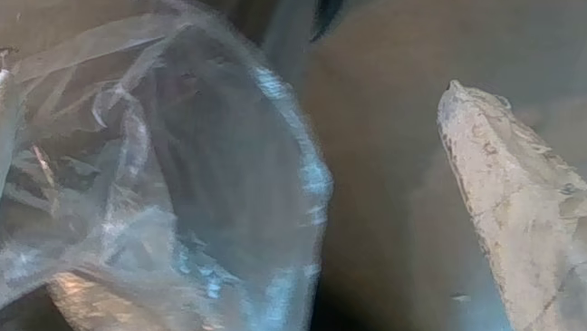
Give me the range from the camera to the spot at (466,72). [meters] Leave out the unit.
0.445
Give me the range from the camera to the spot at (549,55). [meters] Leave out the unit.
0.430
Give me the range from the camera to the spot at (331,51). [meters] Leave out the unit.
0.446
